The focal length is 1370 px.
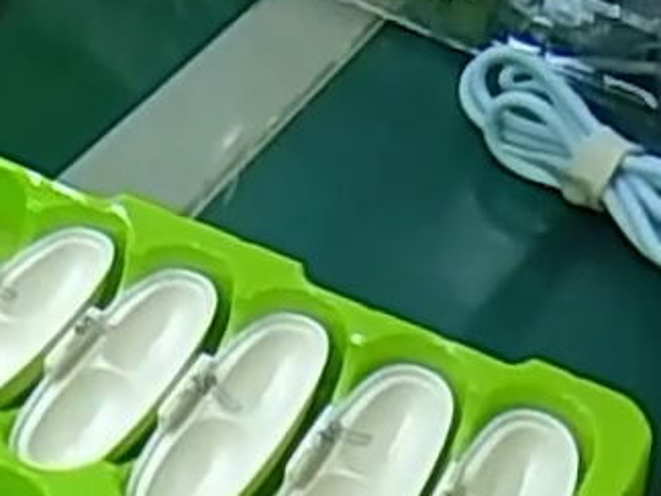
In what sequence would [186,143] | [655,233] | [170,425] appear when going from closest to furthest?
[170,425] < [655,233] < [186,143]

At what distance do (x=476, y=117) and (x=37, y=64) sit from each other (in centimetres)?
28.5

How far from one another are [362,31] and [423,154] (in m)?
0.06

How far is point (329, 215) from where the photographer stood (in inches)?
16.26

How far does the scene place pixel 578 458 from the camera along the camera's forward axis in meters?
0.31

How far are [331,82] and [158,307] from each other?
0.417ft

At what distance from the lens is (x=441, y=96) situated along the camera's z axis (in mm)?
434

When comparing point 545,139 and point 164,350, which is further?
point 545,139

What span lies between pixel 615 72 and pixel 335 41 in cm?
9.3

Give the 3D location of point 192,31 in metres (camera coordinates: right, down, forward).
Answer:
(-0.053, -0.083, 0.521)

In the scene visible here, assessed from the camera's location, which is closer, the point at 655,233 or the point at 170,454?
the point at 170,454

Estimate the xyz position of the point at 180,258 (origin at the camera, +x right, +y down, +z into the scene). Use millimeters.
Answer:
(-38, 2, 346)

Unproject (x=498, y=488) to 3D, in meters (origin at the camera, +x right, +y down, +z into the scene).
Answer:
(0.037, 0.053, 0.308)

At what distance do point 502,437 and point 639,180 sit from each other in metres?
0.10

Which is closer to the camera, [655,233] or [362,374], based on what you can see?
[362,374]

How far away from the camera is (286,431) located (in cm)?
31.8

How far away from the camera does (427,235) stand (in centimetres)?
40.8

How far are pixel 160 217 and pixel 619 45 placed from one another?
0.534 feet

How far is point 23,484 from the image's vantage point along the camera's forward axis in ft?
0.98

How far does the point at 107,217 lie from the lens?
0.35m

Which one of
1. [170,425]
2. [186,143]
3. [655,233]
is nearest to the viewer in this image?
[170,425]

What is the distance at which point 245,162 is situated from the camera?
415 millimetres

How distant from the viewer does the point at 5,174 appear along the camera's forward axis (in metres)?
0.36
